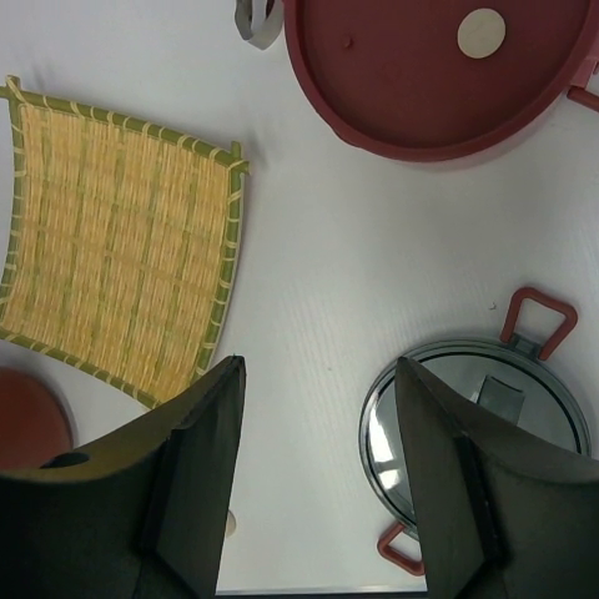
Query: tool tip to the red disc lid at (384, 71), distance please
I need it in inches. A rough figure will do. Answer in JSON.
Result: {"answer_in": 6}
